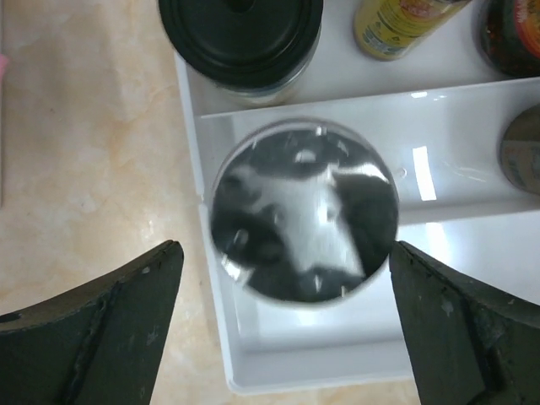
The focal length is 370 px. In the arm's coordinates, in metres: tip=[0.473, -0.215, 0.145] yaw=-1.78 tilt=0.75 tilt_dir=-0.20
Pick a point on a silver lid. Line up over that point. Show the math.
Silver lid: at (305, 211)
Going straight down, the gripper lands at: (284, 249)
Gap right in the image ≈ 0.007 m
Gap up in the image ≈ 0.022 m
Image right, in the arm's axes = (cos(yaw), sin(yaw)) = (cos(-1.78), sin(-1.78)) = (-0.208, -0.978)
Image up, in the arm's axes = (-sin(yaw), cos(yaw)) = (0.978, -0.208)
Move = gap right × image right + gap up × image up = 0.007 × (-0.208, -0.978) + 0.022 × (0.978, -0.208) = (0.020, -0.011) m
Target = tip + move = (0.473, -0.215) + (0.020, -0.011) = (0.493, -0.226) m
Distance to move = √(0.020² + (-0.011)²) = 0.023 m
Lined up already (within 0.02 m)? 0.023 ≥ 0.02, so no
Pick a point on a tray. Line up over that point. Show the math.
Tray: at (461, 177)
Going straight down, the gripper lands at: (284, 249)
Gap right in the image ≈ 0.124 m
Gap up in the image ≈ 0.024 m
Image right, in the arm's axes = (cos(yaw), sin(yaw)) = (cos(-1.78), sin(-1.78)) = (-0.208, -0.978)
Image up, in the arm's axes = (-sin(yaw), cos(yaw)) = (0.978, -0.208)
Move = gap right × image right + gap up × image up = 0.124 × (-0.208, -0.978) + 0.024 × (0.978, -0.208) = (-0.002, -0.126) m
Target = tip + move = (0.473, -0.215) + (-0.002, -0.126) = (0.471, -0.341) m
Distance to move = √((-0.002)² + (-0.126)²) = 0.126 m
Lined up already (within 0.02 m)? 0.126 ≥ 0.02, so no
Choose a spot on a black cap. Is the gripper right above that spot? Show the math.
Black cap: at (240, 29)
Going straight down, the gripper lands at: (284, 249)
Gap right in the image ≈ -0.017 m
Gap up in the image ≈ 0.083 m
Image right, in the arm's axes = (cos(yaw), sin(yaw)) = (cos(-1.78), sin(-1.78)) = (-0.208, -0.978)
Image up, in the arm's axes = (-sin(yaw), cos(yaw)) = (0.978, -0.208)
Move = gap right × image right + gap up × image up = -0.017 × (-0.208, -0.978) + 0.083 × (0.978, -0.208) = (0.085, -0.001) m
Target = tip + move = (0.473, -0.215) + (0.085, -0.001) = (0.558, -0.216) m
Distance to move = √(0.085² + (-0.001)²) = 0.085 m
Lined up (within 0.02 m)? 0.085 ≥ 0.02, so no
